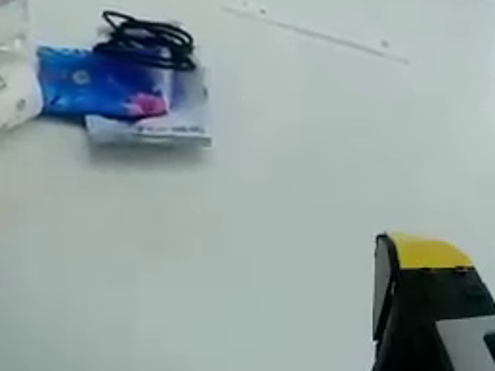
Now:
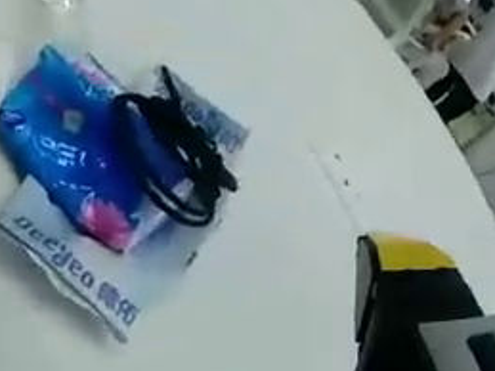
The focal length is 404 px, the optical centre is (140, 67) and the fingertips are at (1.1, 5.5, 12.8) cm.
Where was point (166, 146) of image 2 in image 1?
[140, 41]
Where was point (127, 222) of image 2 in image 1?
[154, 95]
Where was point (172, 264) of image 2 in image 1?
[197, 101]
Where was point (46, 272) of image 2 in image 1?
[140, 140]
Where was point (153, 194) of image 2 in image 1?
[154, 63]
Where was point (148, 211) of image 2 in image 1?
[159, 78]
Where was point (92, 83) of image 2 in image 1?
[79, 49]
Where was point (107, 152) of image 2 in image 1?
[114, 71]
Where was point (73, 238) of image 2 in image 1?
[136, 122]
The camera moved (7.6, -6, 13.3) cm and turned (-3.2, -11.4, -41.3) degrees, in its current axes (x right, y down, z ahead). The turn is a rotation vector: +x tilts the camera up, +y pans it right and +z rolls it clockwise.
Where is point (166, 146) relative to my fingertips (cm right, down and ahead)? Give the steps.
In image 1: (140, 41)
Lens distortion: small
Without the rotation = (140, 41) rotated by (3.2, 11.4, 41.3) degrees = (241, 54)
Shift in y = 54 - 146 = -92 px
Pixels from centre = 54 - 67 = -13 px
Depth = (focal length * move down - pixels from centre * move ahead) / shift = (404 * (-6) - (-13) * 13.3) / (-92) = (-2424 - (-172.9)) / (-92) = -2251.1 / (-92) = 24.5 cm
Right of the camera = (x - centre x) * depth / focal length = (166 - 140) * 24.5 / 404 = 1.6 cm
Down from the camera = (y - centre y) * depth / focal length = (146 - 67) * 24.5 / 404 = 4.8 cm
Offset = (right, down, depth) - fingertips = (1.6, 4.8, 24.5) - (1.1, 5.5, 12.8) = (0.5, -0.7, 11.7) cm
Between the fingers? no
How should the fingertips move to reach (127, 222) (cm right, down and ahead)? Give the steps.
In image 1: (154, 95)
Lens distortion: too large to triangulate
Estimated depth: about 23.1 cm
Right of the camera: about -0.8 cm
Down from the camera: about 9.4 cm
Offset = (right, down, depth) - fingertips = (-0.8, 9.4, 23.1) - (1.1, 5.5, 12.8) = (-1.9, 3.9, 10.3) cm
Between the fingers? no
